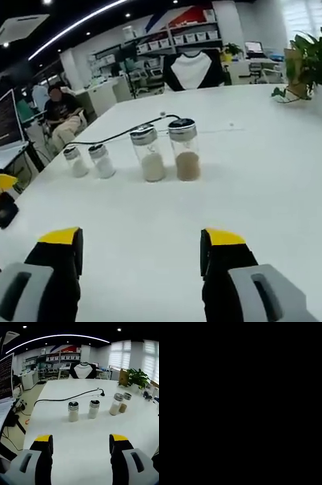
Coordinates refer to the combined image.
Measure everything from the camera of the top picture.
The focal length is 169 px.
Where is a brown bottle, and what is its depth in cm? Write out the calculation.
Pixel: (186, 150)
Opposite edges: (173, 150), (197, 148)
Size in pixels = sqrt((197 - 173)**2 + (150 - 148)**2) = 24 px
Real size ~ 4.8 cm
Distance = focal length * real size / size in pixels = 169 * 4.8 / 24 = 33.8 cm
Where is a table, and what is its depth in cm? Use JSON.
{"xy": [271, 204], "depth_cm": 22.7}
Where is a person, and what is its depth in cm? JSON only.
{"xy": [57, 111], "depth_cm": 209.5}
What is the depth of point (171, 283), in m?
0.183
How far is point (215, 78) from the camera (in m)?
0.939
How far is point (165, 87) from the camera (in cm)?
120.3
